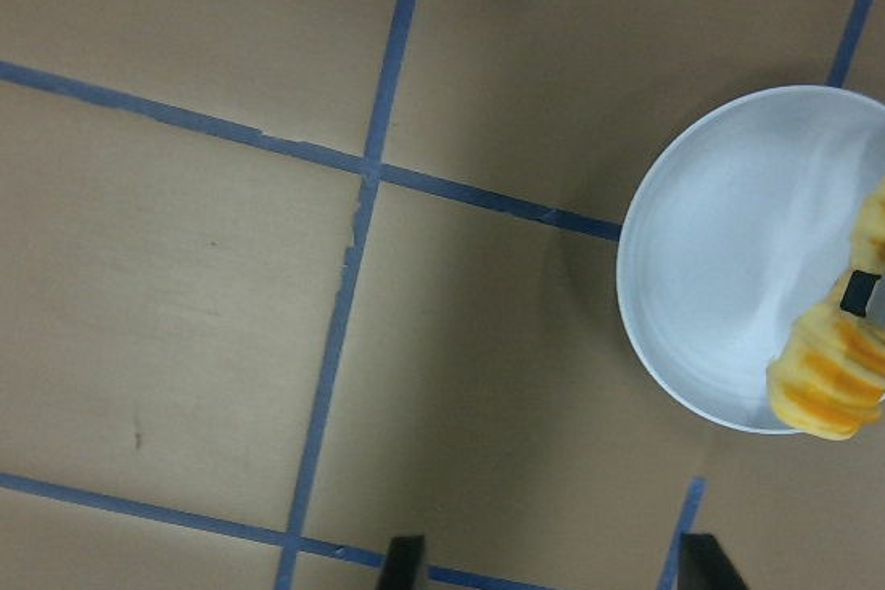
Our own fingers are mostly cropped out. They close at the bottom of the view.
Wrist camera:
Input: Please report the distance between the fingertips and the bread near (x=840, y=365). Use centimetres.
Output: 27.5 cm
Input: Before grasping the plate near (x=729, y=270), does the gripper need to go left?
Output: No
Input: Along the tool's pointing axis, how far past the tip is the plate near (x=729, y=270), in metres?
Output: 0.294 m
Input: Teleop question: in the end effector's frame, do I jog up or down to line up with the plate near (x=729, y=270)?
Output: Up
